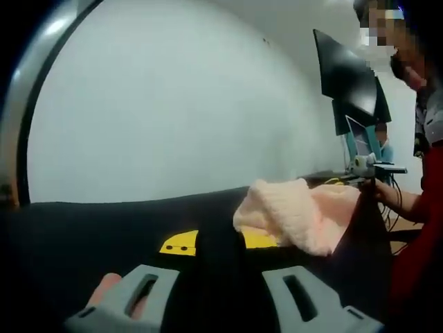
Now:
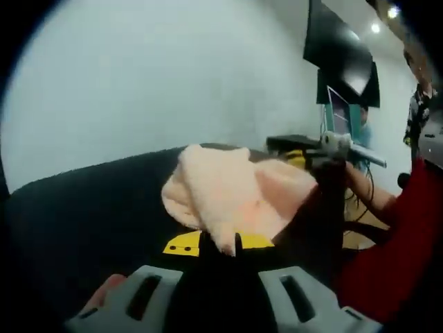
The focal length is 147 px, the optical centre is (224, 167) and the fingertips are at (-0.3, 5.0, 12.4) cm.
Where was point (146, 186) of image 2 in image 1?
[217, 218]
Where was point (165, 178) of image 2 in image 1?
[233, 210]
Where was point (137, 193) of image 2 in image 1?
[209, 224]
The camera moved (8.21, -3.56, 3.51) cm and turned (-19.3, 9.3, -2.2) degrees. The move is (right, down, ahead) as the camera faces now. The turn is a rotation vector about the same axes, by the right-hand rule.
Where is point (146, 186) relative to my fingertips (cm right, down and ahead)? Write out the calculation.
In image 1: (217, 218)
Lens distortion: too large to triangulate
Estimated depth ~ 28.7 cm
Right of the camera ~ -17.0 cm
Down from the camera ~ 4.4 cm
Offset = (right, down, depth) - fingertips = (-17.0, 4.4, 28.7) - (-0.3, 5.0, 12.4) = (-16.7, -0.6, 16.3) cm
Is that point where the fingertips would close? no
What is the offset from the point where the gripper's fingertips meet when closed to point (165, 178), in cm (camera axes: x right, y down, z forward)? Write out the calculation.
In image 1: (233, 210)
Lens distortion: too large to triangulate
Estimated depth ~ 32.9 cm
Right of the camera ~ -13.9 cm
Down from the camera ~ 2.8 cm
Offset = (right, down, depth) - fingertips = (-13.9, 2.8, 32.9) - (-0.3, 5.0, 12.4) = (-13.6, -2.2, 20.5) cm
Is that point where the fingertips would close? no
